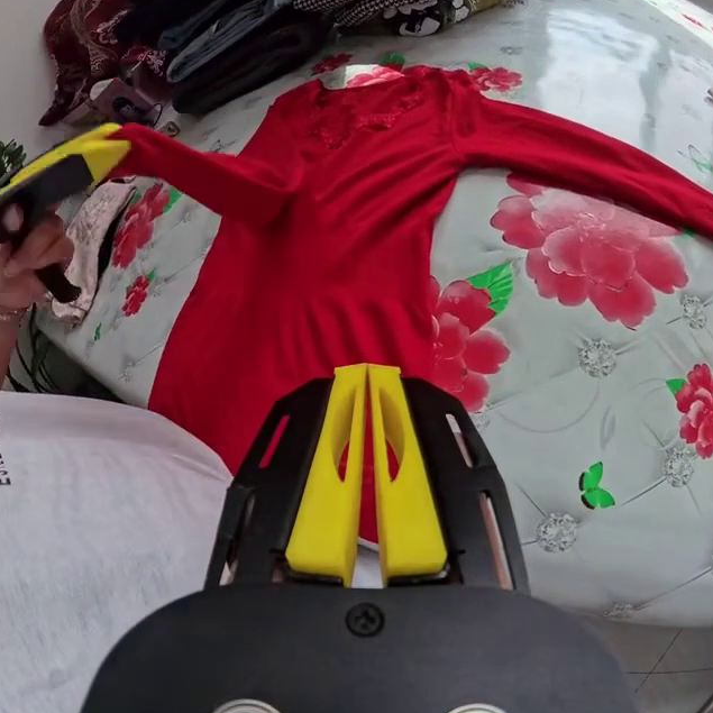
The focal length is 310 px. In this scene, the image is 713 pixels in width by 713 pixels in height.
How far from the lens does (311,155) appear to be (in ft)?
1.360

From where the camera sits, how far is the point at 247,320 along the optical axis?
0.376m

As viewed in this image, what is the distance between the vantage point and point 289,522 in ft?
0.210

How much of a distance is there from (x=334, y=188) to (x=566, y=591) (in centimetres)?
50.9

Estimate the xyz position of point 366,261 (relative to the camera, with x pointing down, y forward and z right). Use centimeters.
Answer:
(-10.5, 33.8, 1.1)

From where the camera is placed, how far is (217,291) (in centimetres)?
40.9

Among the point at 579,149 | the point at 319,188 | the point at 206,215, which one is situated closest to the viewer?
the point at 579,149

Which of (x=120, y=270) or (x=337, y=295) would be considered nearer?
(x=337, y=295)

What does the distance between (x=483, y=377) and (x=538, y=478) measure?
0.102 meters

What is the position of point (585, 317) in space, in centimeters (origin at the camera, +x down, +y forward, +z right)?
(-3.9, 24.7, 21.3)

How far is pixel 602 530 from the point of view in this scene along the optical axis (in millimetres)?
194

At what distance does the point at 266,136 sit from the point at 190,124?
42.3cm

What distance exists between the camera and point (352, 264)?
1.127 ft

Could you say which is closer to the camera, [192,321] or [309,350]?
[309,350]

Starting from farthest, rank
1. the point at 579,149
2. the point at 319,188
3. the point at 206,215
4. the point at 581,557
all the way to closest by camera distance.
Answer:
the point at 206,215 → the point at 319,188 → the point at 579,149 → the point at 581,557

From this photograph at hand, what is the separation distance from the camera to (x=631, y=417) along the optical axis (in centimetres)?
21.1

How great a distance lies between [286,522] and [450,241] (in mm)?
317

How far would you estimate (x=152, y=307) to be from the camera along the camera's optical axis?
1.572ft

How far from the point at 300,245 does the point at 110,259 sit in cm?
59.1

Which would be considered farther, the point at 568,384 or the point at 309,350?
the point at 309,350

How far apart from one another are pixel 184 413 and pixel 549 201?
0.508 metres

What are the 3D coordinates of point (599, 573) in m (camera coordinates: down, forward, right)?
(0.185, 0.184, 0.214)

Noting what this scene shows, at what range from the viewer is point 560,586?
0.195m
